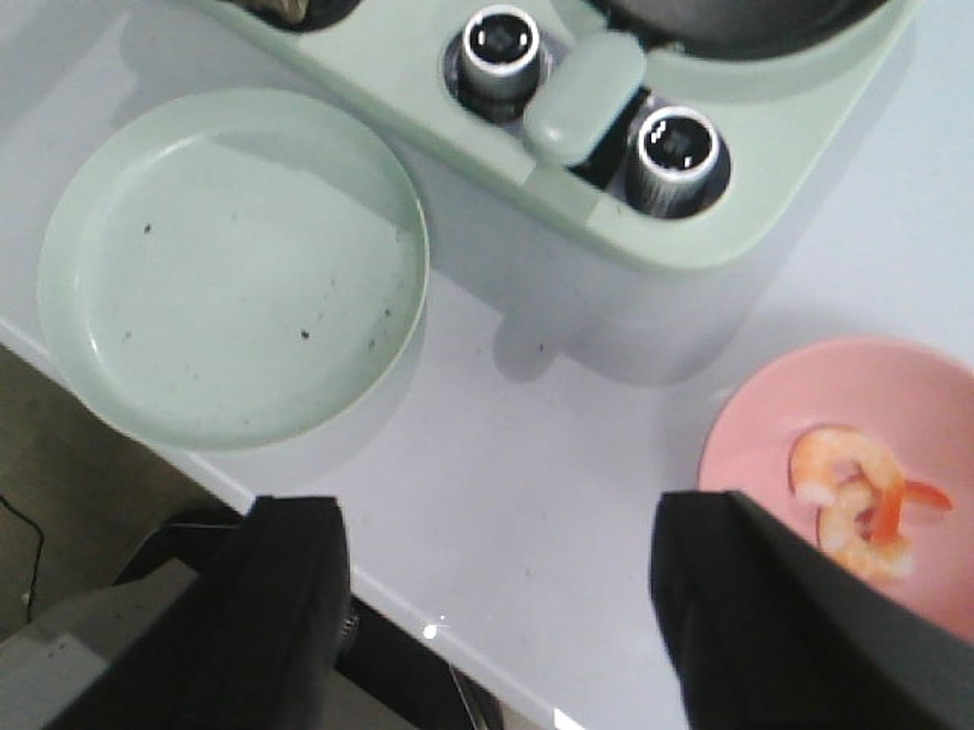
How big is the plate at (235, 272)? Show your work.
True size ≈ 18.5 cm
Edge pixels: (40, 307), (425, 230)
Size in pixels = √((425 − 40)² + (307 − 230)²) = 393 px
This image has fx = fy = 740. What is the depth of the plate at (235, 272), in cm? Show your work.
Depth = focal length × true size / size in pixels = 740 × 18.5 / 393 = 34.8 cm
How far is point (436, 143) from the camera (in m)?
0.34
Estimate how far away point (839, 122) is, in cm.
31.9
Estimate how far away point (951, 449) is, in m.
0.32
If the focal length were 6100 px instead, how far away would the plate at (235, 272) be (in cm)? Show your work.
Depth = focal length × true size / size in pixels = 6100 × 18.5 / 393 = 287.2 cm
